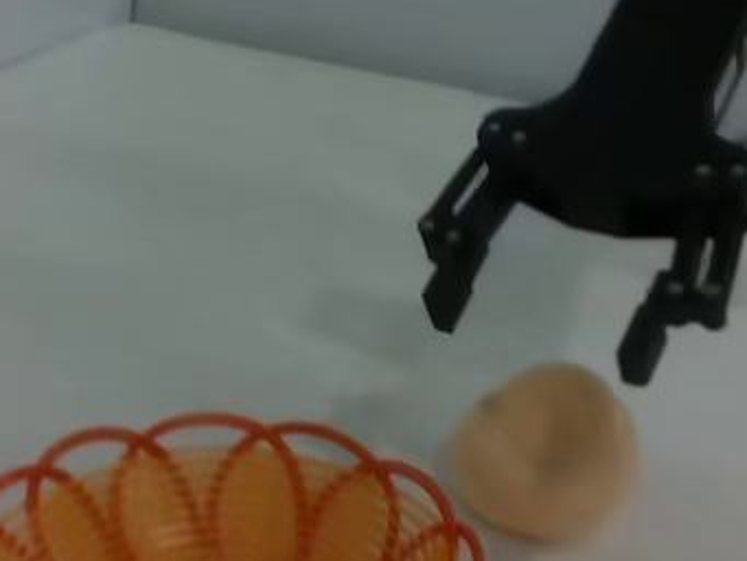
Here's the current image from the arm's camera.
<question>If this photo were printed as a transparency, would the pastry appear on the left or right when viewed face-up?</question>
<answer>right</answer>
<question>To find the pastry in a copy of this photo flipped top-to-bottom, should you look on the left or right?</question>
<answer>right</answer>
